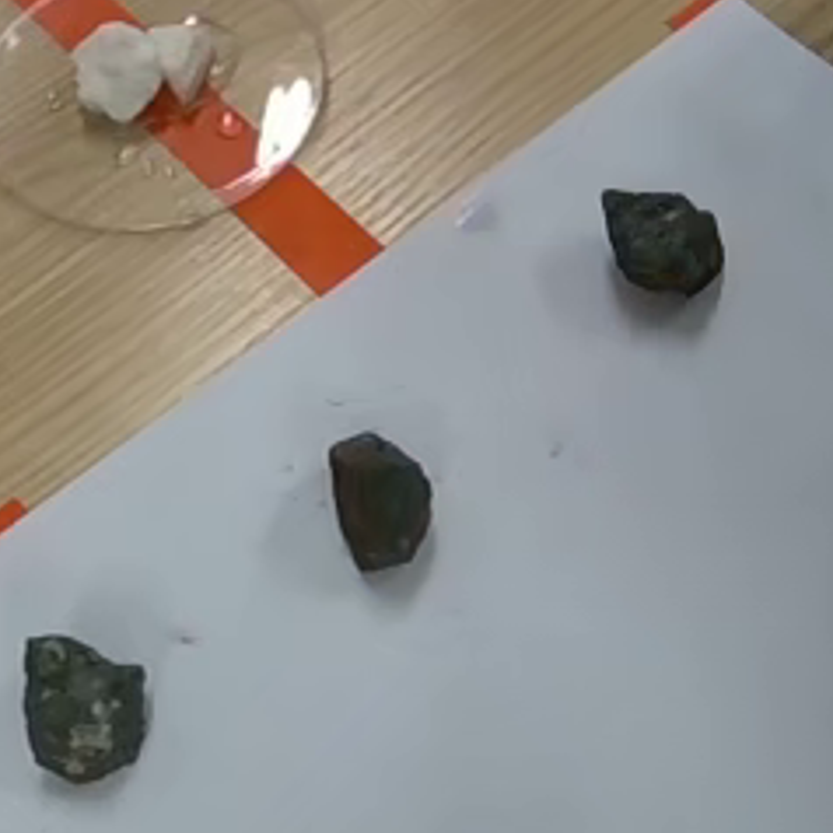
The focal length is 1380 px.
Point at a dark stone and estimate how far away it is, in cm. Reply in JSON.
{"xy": [85, 708], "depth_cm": 25.8}
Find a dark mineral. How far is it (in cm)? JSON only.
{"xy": [663, 236], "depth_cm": 29.3}
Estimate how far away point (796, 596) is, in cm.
27.1
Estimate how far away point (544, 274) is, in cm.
31.2
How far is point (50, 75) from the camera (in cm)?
35.8
